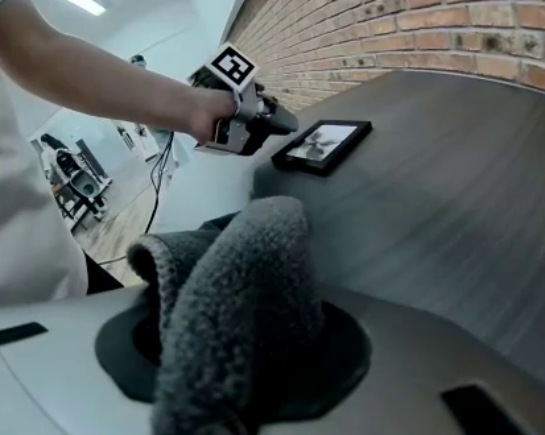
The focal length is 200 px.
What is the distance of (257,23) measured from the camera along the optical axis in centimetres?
116.0

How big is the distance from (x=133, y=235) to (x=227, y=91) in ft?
7.018

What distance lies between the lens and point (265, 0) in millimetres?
859

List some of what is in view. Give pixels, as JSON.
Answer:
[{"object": "soft cloth", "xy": [230, 291]}]

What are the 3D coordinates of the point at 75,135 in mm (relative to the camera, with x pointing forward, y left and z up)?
(2949, 4423, 1677)

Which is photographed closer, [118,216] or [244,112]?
[244,112]

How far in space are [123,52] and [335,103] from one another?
14.732ft

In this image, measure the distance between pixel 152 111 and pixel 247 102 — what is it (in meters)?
0.132

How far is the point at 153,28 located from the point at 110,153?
3.032 meters

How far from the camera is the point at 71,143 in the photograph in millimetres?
2970

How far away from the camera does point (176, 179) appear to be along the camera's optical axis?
0.484 meters

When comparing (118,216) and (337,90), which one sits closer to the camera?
(337,90)

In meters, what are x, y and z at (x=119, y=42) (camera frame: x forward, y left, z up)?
(2.184, 2.868, 3.250)

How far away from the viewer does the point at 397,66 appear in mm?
517

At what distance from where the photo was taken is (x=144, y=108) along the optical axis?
0.643 ft

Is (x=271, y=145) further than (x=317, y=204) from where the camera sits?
Yes

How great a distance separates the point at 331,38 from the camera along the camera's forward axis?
685 mm

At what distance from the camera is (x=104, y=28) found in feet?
6.168
